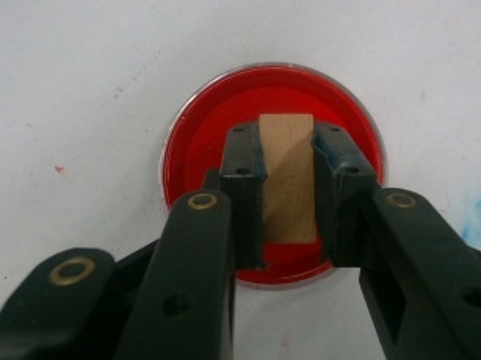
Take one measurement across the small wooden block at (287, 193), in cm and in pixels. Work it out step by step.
Actual size ~ 3.4 cm
Opposite edges: (285, 114), (289, 241)
Size in pixels = sqrt((289 - 285)**2 + (241 - 114)**2) = 127 px
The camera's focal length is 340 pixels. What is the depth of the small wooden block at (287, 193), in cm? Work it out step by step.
Depth = focal length * actual size / size in pixels = 340 * 3.4 / 127 = 9.1 cm
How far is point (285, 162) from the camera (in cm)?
9.1
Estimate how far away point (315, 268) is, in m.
0.113
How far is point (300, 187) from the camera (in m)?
0.092
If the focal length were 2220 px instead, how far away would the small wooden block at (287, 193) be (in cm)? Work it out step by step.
Depth = focal length * actual size / size in pixels = 2220 * 3.4 / 127 = 59.4 cm
